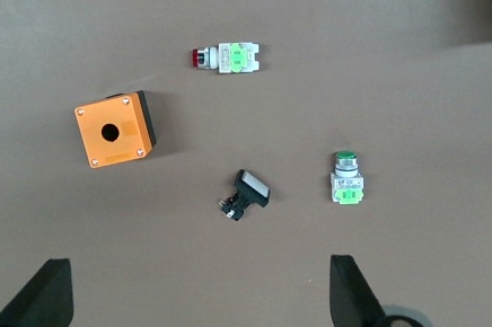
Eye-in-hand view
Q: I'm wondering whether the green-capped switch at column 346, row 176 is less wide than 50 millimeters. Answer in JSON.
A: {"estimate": true}
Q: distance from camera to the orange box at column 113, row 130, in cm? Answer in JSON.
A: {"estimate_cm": 53.0}
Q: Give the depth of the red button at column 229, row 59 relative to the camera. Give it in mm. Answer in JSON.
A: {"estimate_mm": 538}
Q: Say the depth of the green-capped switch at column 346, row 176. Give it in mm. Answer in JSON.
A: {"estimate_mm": 554}
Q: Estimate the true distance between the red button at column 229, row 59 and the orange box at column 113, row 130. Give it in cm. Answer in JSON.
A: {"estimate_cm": 16.6}
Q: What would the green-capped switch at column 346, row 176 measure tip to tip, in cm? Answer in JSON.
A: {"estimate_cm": 6.8}
